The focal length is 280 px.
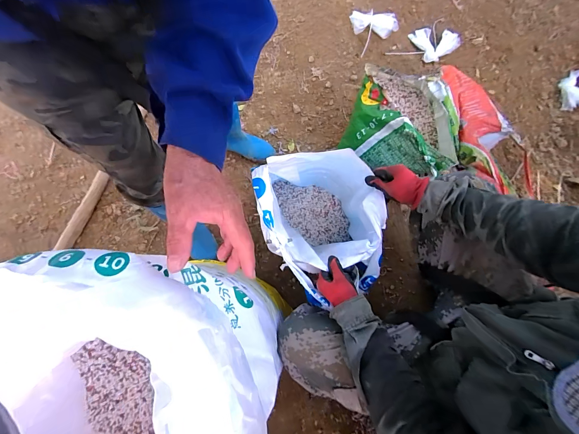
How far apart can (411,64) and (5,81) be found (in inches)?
49.16

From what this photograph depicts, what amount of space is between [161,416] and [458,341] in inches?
20.19

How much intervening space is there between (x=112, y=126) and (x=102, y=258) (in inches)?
10.65

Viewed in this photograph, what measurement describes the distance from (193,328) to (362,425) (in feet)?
2.567

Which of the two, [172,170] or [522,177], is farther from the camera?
[522,177]

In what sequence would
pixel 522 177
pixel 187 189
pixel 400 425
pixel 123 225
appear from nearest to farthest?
pixel 187 189, pixel 400 425, pixel 123 225, pixel 522 177

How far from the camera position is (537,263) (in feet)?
1.586

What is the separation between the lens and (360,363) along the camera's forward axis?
0.519 meters

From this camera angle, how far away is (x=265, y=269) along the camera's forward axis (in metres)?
0.940

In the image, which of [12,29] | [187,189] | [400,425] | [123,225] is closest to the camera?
[187,189]

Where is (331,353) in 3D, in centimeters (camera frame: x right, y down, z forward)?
(8.3, 27.2, 56.3)

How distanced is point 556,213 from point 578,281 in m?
0.111

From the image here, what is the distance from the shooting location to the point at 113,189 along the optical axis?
103.0 cm

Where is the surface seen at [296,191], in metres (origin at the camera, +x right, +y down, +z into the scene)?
(0.023, -0.085, 0.956)

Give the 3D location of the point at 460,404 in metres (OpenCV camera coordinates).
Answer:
(0.296, 0.324, 0.488)

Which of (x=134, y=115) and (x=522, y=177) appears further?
(x=522, y=177)

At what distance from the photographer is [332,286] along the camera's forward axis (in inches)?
22.70

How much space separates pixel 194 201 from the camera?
26.9cm

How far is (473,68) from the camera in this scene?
1198 millimetres

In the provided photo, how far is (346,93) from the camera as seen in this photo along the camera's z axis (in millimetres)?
1136

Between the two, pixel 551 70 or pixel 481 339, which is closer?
pixel 481 339

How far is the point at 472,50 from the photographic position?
1213 mm

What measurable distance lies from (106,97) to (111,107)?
0.020 meters
